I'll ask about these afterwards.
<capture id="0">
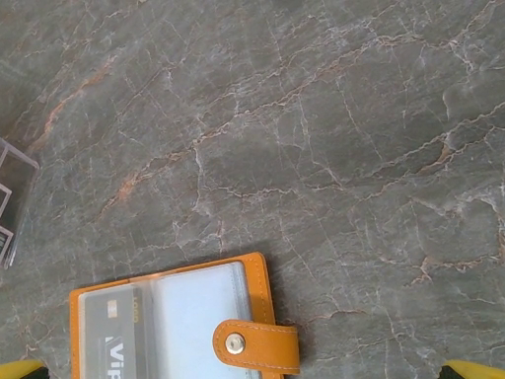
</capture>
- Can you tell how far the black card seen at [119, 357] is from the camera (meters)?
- 0.239m or so.
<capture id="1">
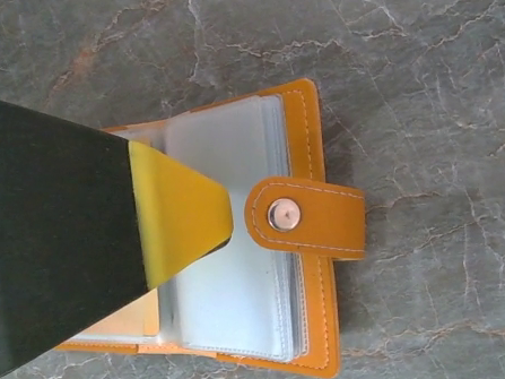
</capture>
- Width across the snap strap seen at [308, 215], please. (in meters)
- About 0.023m across.
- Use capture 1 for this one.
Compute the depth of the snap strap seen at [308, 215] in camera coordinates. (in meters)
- Roughly 0.136m from the viewpoint.
